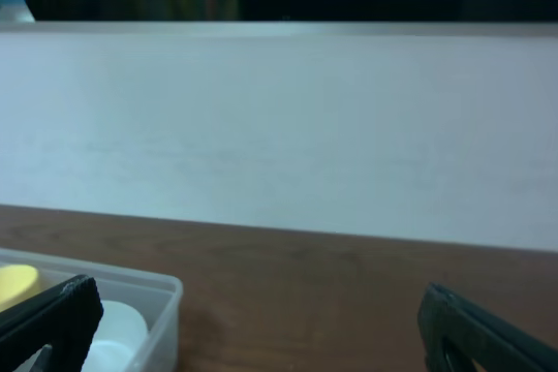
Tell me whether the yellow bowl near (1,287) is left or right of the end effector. left
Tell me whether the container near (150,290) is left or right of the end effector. left
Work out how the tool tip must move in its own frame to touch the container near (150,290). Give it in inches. 4.2 inches left; 6.6 inches down; 7.5 inches forward
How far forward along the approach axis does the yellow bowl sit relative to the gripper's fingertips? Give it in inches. 8.0 inches
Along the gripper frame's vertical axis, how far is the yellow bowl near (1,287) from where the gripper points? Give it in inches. 6.9 inches down
